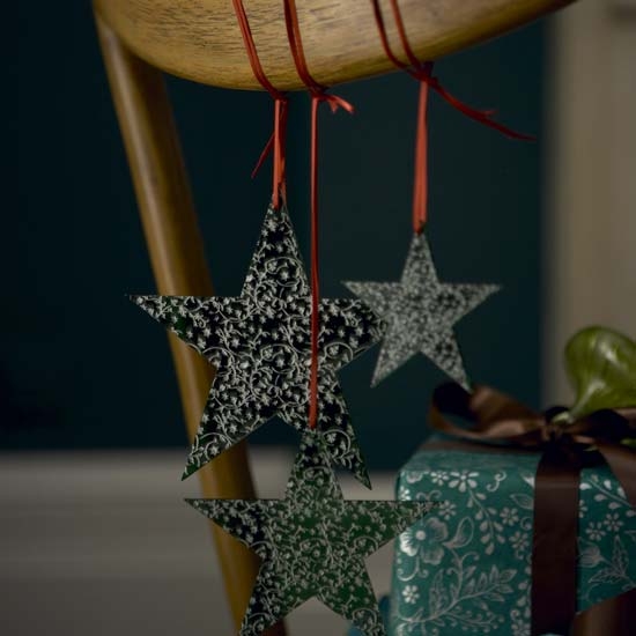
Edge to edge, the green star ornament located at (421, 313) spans 6.8 cm.
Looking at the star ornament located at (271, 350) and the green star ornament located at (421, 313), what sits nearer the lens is the star ornament.
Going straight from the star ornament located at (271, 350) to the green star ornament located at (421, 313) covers 13.7 cm.
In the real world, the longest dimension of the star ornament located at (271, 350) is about 11.7 cm.
